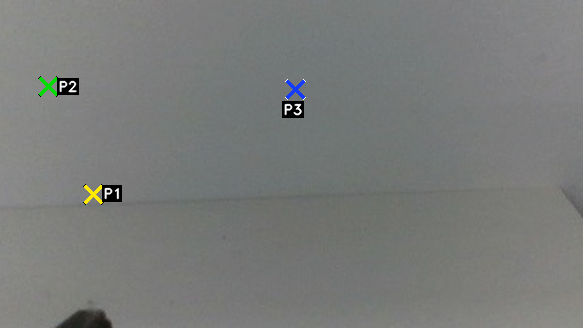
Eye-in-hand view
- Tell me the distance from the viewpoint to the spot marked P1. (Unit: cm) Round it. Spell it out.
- sixty-six centimetres
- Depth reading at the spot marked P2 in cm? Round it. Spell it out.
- sixty-three centimetres
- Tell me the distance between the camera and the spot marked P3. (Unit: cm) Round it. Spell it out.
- sixty-three centimetres
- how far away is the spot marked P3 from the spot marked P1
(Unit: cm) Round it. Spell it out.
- nineteen centimetres
